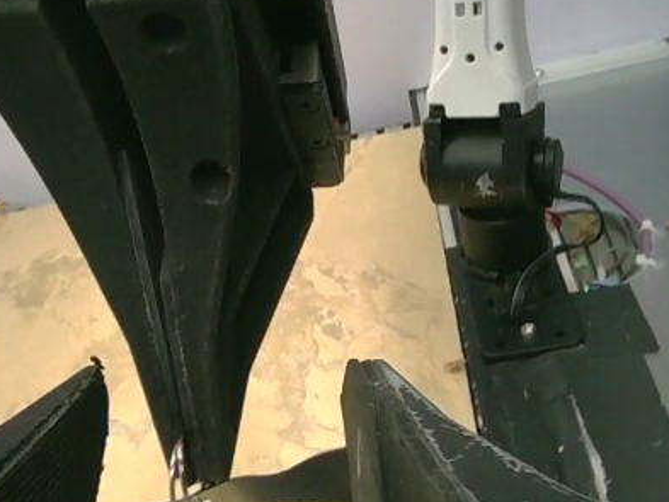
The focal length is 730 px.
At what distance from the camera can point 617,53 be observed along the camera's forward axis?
30.50 inches

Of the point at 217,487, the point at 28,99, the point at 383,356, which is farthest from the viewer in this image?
the point at 383,356

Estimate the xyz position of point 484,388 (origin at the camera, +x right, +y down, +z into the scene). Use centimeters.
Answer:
(10.0, 9.3, 50.5)

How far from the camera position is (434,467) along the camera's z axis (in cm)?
9.3

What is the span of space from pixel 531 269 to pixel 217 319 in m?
0.43

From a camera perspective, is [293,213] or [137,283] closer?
[137,283]

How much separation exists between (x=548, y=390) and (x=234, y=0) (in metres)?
0.42

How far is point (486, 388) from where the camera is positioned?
506mm

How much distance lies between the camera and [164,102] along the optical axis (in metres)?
0.13

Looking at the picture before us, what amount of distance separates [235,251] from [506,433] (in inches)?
14.10

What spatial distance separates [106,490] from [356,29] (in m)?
0.51

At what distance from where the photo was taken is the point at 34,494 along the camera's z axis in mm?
95

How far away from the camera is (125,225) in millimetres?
145

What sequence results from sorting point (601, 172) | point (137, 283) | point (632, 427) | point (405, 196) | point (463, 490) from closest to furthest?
point (463, 490) < point (137, 283) < point (632, 427) < point (601, 172) < point (405, 196)

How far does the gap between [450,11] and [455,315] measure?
226 mm

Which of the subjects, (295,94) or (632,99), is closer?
(295,94)

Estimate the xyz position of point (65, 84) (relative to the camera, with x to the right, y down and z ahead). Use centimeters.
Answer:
(-4.7, -2.9, 12.5)

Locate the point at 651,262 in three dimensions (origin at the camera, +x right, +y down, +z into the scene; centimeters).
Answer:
(23.0, 0.9, 55.3)

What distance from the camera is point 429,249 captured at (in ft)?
2.07

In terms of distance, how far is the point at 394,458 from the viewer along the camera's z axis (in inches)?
4.48

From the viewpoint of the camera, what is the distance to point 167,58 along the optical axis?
0.12 meters

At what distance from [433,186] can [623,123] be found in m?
0.29

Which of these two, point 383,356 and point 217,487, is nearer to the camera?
point 217,487
